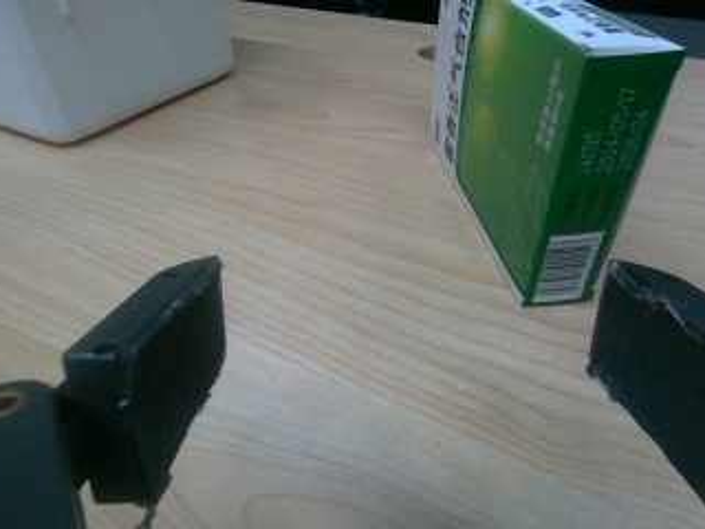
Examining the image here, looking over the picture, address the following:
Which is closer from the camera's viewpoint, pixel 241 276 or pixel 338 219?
pixel 241 276

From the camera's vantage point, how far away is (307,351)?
0.17m

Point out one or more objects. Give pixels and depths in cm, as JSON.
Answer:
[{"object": "carton", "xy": [543, 142], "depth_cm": 15.2}]

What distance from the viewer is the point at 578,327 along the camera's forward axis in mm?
175

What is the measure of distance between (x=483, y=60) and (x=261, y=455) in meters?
0.17

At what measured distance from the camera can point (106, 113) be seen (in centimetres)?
28.8

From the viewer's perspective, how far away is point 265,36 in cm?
46.1

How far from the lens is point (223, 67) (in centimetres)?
35.7

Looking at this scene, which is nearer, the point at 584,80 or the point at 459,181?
the point at 584,80

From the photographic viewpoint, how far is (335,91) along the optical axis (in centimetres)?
34.7

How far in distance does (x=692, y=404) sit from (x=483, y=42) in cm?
15.9

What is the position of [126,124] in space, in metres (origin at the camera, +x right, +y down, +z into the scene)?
(-0.144, -0.089, 0.306)

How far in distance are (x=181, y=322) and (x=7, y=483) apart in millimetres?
33

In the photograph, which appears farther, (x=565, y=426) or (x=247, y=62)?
(x=247, y=62)

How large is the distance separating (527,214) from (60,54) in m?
0.25

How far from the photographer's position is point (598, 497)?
0.422 ft

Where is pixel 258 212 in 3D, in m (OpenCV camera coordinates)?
(-0.045, -0.025, 0.230)

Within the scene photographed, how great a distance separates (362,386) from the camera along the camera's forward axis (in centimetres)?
15.6
